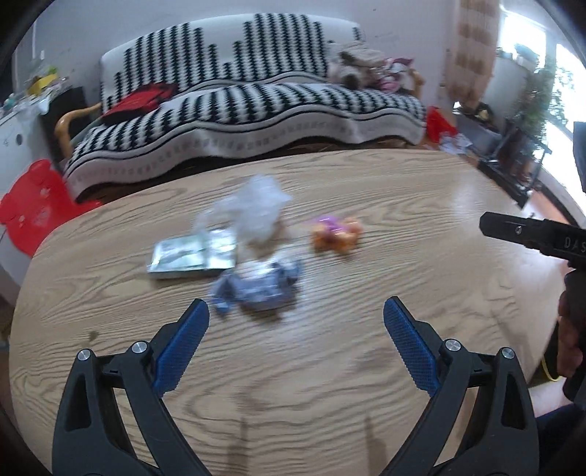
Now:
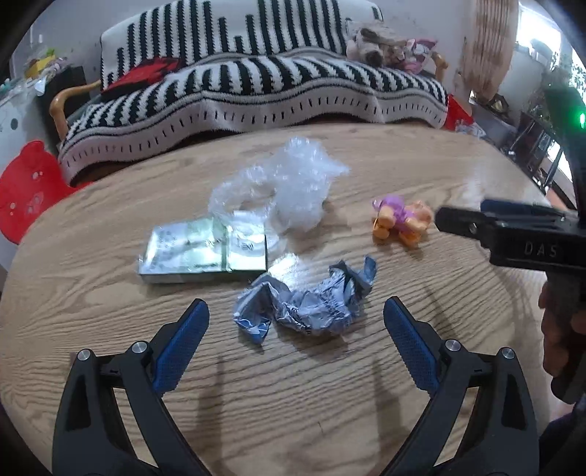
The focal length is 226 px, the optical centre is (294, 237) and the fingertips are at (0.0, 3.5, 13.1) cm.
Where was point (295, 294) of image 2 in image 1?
[244, 281]
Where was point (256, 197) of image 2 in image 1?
[228, 220]
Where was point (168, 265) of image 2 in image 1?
[168, 266]
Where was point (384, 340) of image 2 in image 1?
[313, 317]
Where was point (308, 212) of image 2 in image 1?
[260, 230]
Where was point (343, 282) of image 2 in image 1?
[276, 274]
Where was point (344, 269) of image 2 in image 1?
[279, 266]
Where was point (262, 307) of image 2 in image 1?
[226, 291]
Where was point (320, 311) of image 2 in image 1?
[257, 291]
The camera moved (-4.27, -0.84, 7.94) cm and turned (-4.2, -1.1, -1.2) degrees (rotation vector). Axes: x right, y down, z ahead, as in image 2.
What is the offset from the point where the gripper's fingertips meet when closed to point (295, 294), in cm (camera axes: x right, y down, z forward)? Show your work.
Same point in image 1: (244, 281)
Lens distortion: small
Without the rotation = (244, 281) rotated by (4.2, 1.1, 1.2) degrees = (248, 263)
Parallax in x = 248 − 295 = -47 px
Pixels from centre = 248 − 294 = -46 px
Depth = (focal length × move right − pixels from centre × move ahead) ÷ parallax = (226 × (-4.27) − (-46) × 7.94) ÷ (-47) = (-965.02 − (-365.24)) ÷ (-47) = -599.78 ÷ (-47) = 12.8 cm
Right of the camera = (x − centre x) × depth ÷ focal length = (295 − 294) × 12.8 ÷ 226 = 0.1 cm
Down from the camera = (y − centre y) × depth ÷ focal length = (294 − 237) × 12.8 ÷ 226 = 3.2 cm
Offset = (right, down, depth) − fingertips = (0.1, 3.2, 12.8) − (0.0, 3.5, 13.1) = (0.1, -0.3, -0.3) cm
If I closed now, would that point be between the fingertips? yes
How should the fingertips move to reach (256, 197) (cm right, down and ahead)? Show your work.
Same point in image 1: (228, 220)
Lens distortion: too large to triangulate
Depth by eye ≈ 18.8 cm
Right of the camera = (x − centre x) × depth ÷ focal length = (256 − 294) × 18.8 ÷ 226 = -3.2 cm
Down from the camera = (y − centre y) × depth ÷ focal length = (197 − 237) × 18.8 ÷ 226 = -3.3 cm
Offset = (right, down, depth) − fingertips = (-3.2, -3.3, 18.8) − (0.0, 3.5, 13.1) = (-3.2, -6.8, 5.7) cm
If I closed now, would that point be between the fingertips? no
